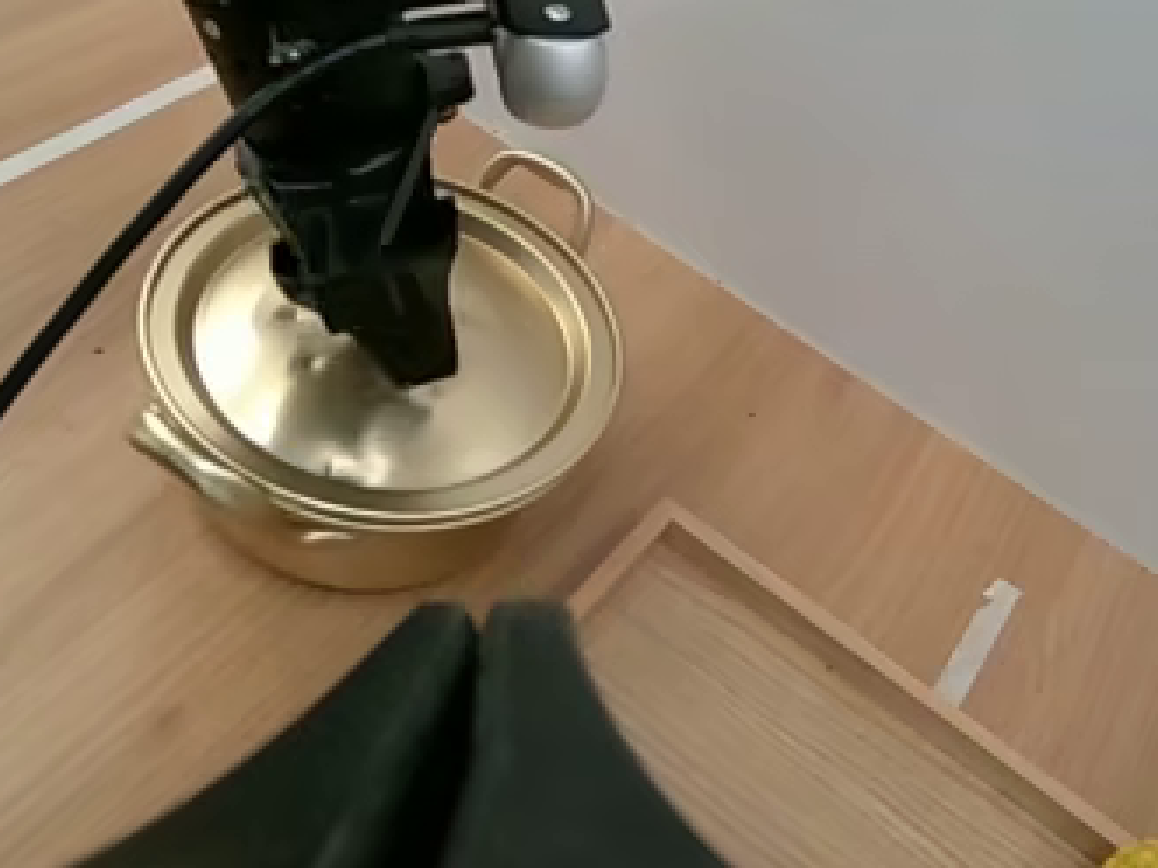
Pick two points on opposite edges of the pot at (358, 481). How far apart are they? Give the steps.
Physical size: about 17.5 cm
Opposite edges: (138, 418), (622, 343)
Size in pixels = sqrt((622 - 138)^2 + (418 - 343)^2) = 490 px
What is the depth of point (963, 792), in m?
0.485
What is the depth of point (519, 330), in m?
0.506
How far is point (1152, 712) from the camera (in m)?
0.545
